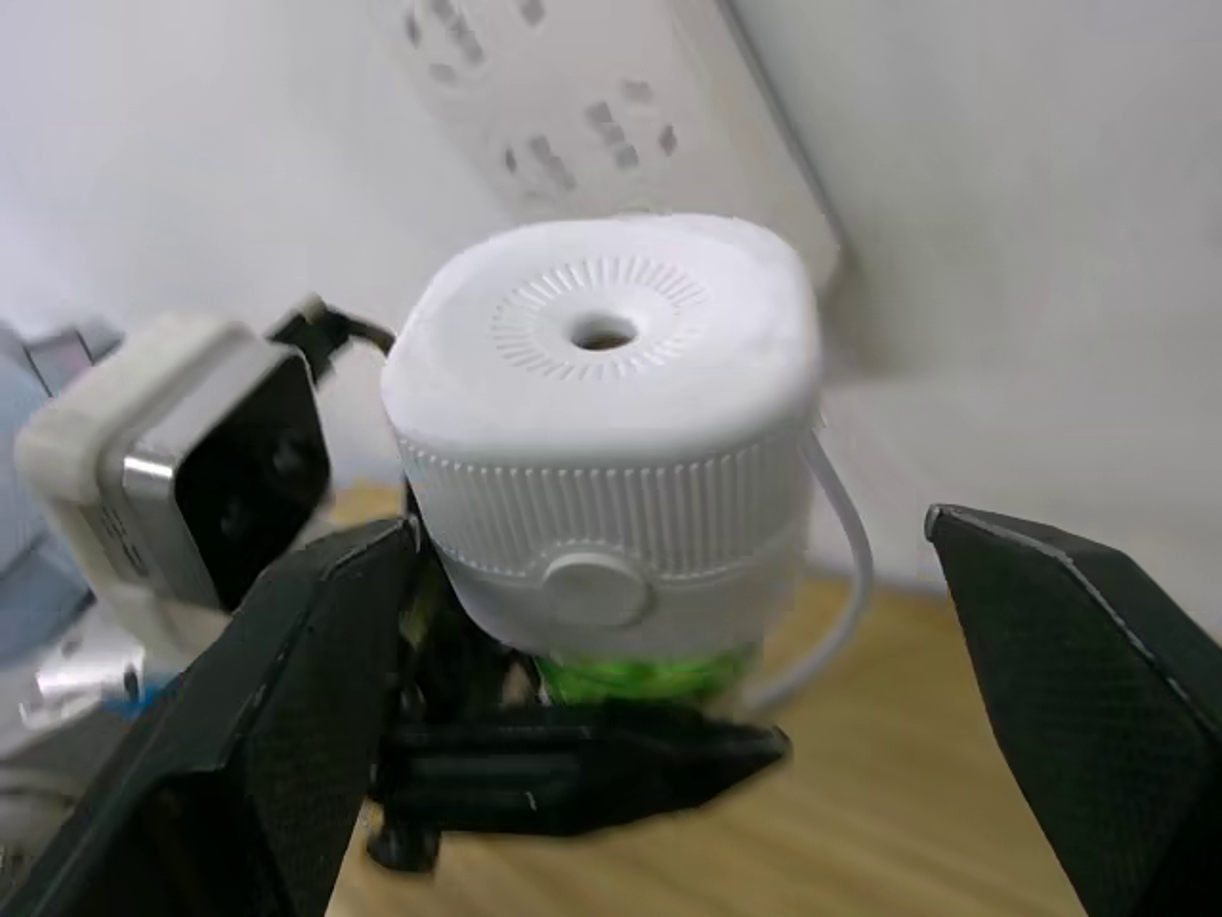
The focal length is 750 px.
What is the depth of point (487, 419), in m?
0.086
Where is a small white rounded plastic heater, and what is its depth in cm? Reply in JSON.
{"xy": [600, 386], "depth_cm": 8.7}
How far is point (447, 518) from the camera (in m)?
0.094
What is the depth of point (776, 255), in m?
0.101
